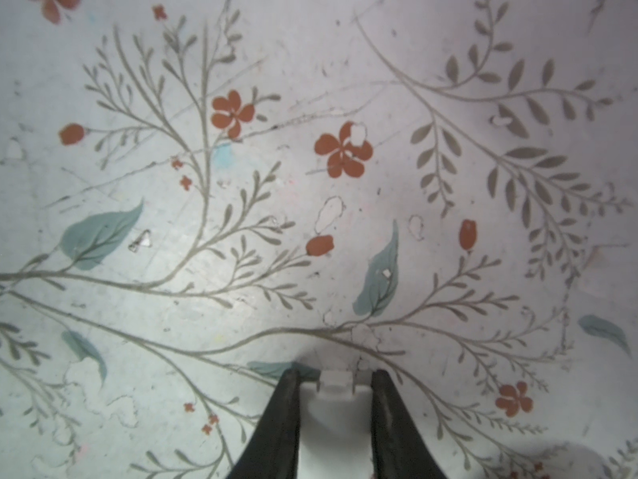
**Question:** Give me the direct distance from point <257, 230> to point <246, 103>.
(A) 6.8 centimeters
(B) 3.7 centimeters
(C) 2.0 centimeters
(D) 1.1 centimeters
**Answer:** B

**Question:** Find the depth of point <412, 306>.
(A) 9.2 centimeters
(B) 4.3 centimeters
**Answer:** A

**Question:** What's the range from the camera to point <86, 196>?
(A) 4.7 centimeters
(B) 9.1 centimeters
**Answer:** B

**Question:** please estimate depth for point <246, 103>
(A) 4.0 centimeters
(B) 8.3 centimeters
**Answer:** B

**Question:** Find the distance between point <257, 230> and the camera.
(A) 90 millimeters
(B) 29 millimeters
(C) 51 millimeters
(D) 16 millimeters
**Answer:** A

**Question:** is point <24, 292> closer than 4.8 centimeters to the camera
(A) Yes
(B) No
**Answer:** B

